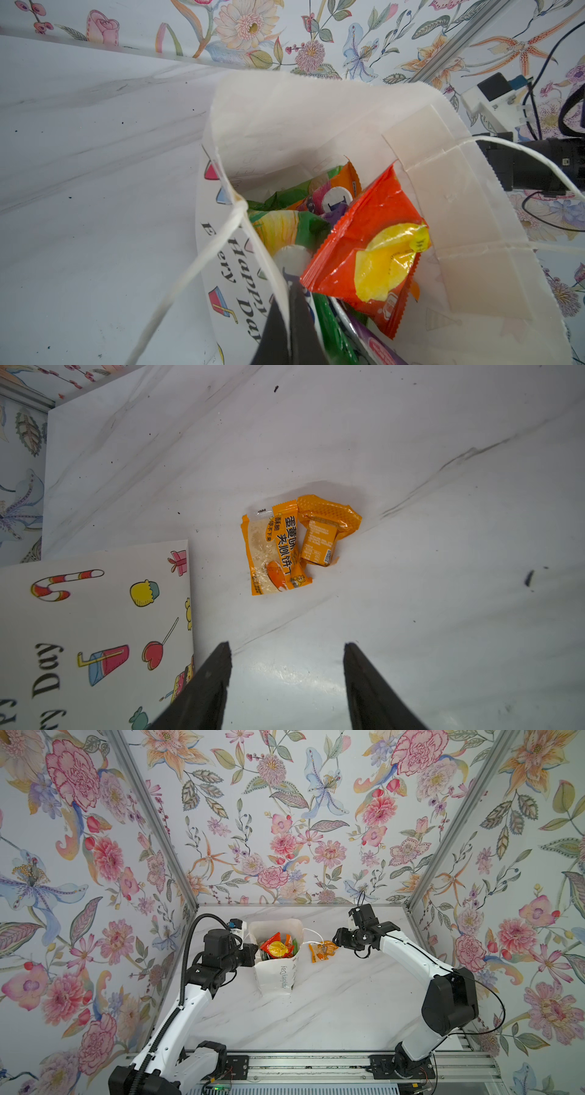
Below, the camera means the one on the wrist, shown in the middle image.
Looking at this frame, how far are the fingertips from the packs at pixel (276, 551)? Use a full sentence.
Right now, the packs at pixel (276, 551) is 5.5 inches from the gripper tips.
